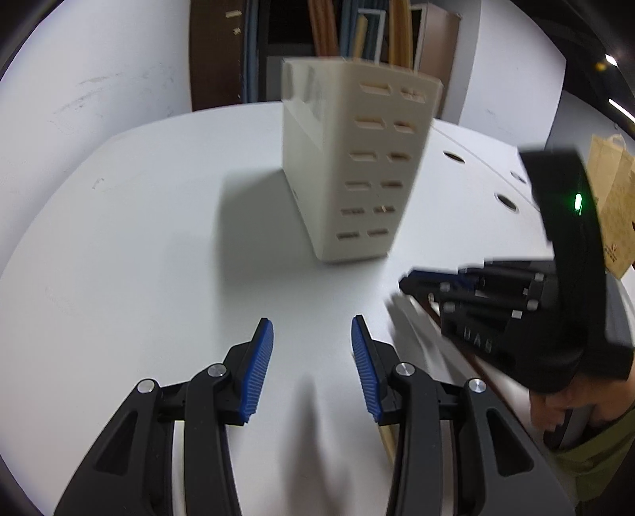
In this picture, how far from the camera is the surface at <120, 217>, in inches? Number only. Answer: 10.5
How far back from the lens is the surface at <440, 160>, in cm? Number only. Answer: 44.0
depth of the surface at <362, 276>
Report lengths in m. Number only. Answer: 0.211
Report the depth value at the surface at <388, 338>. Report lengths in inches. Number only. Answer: 6.8
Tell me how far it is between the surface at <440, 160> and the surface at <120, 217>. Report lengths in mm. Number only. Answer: 601
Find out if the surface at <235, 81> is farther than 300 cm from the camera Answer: no
